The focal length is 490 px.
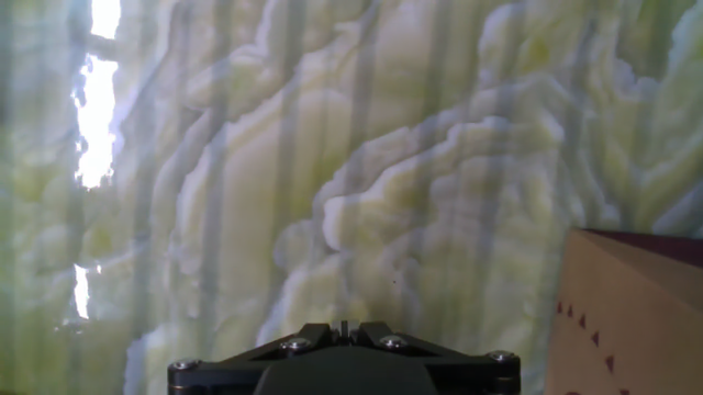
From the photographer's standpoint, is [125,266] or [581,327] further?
[125,266]

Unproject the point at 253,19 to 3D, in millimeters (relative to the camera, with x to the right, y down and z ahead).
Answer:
(-55, -94, 269)

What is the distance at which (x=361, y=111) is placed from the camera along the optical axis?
0.28 m

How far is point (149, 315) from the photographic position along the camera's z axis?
29.5cm

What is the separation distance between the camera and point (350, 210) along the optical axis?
0.935 feet

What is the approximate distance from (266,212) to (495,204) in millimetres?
132

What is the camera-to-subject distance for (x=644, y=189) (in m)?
0.28

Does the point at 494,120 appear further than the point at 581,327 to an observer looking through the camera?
Yes

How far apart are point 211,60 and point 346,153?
0.09 meters

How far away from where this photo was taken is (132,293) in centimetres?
29.3

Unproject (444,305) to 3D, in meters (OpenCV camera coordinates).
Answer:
(0.053, 0.066, 0.293)

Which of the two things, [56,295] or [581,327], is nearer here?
[581,327]

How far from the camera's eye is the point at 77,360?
11.76 inches

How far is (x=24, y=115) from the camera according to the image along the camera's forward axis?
0.907 ft

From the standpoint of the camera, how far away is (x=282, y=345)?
0.434 ft

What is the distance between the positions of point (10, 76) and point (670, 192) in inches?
14.71

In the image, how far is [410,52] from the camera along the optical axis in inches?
10.68

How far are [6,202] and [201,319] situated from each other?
12.9 centimetres

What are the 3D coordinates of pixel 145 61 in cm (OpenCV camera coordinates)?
(-11.4, -7.2, 27.2)

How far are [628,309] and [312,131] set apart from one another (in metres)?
0.18

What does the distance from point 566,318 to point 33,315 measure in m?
0.31
